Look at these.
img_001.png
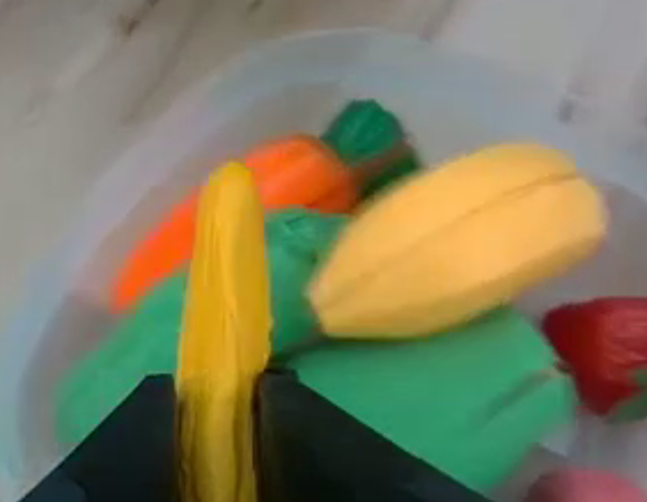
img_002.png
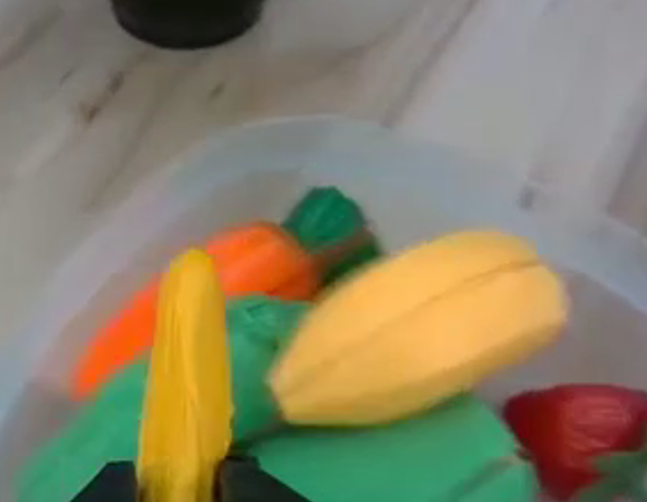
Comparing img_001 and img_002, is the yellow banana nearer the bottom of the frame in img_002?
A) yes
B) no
A
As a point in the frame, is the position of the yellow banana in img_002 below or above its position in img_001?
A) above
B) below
B
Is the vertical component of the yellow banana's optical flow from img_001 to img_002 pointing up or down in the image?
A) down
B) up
A
